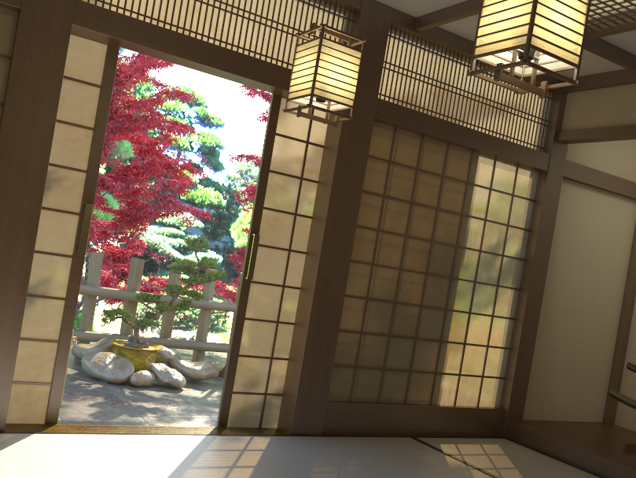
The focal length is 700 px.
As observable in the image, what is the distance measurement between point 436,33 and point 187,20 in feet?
6.12

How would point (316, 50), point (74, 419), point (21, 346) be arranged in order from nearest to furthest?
point (316, 50) < point (21, 346) < point (74, 419)

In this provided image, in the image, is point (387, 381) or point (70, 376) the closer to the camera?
point (387, 381)

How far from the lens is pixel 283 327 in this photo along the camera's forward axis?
15.8 ft

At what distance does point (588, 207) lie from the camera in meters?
6.18

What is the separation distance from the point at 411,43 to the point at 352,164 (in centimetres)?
105

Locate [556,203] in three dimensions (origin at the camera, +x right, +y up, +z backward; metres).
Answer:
(2.00, 0.30, -5.85)

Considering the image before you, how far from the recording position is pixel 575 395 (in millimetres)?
6257

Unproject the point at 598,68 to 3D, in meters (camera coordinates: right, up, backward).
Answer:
(2.16, 1.31, -5.41)

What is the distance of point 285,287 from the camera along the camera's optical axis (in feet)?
15.7

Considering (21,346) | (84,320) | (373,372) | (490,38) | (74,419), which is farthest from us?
(84,320)

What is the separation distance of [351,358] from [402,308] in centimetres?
56

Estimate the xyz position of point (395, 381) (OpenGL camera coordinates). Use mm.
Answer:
(578, -1068, -5200)

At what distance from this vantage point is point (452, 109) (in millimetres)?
5323

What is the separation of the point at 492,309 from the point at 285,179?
2.13 m

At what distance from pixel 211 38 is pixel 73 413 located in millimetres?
2639

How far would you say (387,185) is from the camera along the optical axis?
5054 mm

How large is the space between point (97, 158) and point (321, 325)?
1.80 meters

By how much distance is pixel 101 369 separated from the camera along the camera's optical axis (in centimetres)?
580

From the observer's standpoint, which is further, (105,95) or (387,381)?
(387,381)

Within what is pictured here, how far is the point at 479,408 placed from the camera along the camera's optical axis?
5604mm

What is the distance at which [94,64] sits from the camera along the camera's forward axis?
160 inches
